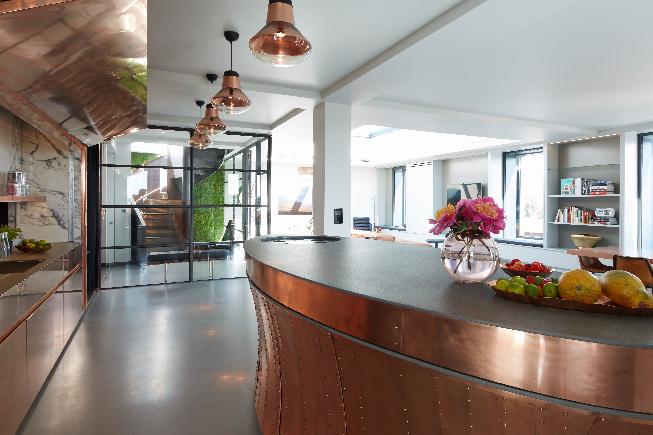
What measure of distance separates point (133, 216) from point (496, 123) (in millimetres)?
6099

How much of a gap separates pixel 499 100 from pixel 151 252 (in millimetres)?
5821

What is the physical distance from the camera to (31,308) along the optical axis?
2.54m

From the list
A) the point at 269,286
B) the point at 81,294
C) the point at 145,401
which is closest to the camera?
the point at 269,286

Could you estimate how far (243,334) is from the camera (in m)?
4.04

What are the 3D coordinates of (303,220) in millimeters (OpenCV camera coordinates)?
(-761, 100, 13129)

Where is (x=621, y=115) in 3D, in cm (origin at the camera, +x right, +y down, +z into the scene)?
(465, -160, 589)

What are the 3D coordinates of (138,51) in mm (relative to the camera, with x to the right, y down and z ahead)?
(-971, -866, 2026)

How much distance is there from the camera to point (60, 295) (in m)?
3.37

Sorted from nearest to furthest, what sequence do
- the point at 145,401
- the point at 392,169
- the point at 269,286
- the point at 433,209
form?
the point at 269,286
the point at 145,401
the point at 433,209
the point at 392,169

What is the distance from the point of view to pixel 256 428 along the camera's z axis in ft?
7.88

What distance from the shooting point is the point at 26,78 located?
217 centimetres

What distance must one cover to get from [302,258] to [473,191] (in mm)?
8669

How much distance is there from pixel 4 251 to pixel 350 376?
129 inches

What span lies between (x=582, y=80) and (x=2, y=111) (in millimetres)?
5905

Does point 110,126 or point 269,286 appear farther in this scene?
point 110,126

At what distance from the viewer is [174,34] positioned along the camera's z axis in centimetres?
322

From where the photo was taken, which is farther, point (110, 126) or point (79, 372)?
point (110, 126)

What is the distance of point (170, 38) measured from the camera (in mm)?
3296

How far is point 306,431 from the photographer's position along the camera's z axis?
1679 mm

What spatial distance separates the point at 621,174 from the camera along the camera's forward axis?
262 inches

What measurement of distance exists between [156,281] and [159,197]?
1385mm

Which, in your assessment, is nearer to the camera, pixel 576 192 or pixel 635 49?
pixel 635 49
